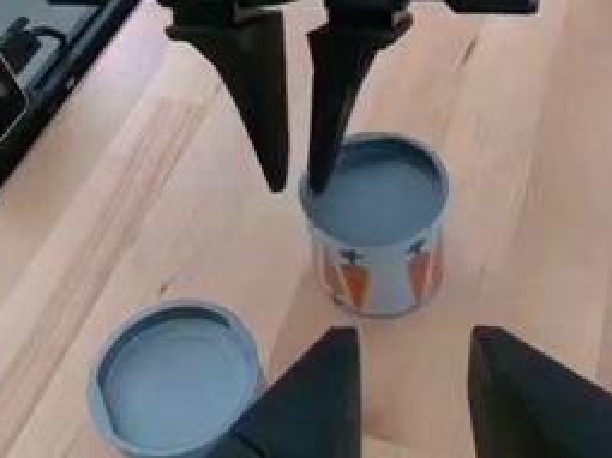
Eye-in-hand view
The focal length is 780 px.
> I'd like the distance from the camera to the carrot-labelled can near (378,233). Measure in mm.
323 millimeters.
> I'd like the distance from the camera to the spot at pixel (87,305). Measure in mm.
360 millimeters.
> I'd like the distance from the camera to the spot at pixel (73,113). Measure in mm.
460 millimeters.
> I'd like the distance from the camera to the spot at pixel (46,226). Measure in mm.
396 millimeters.
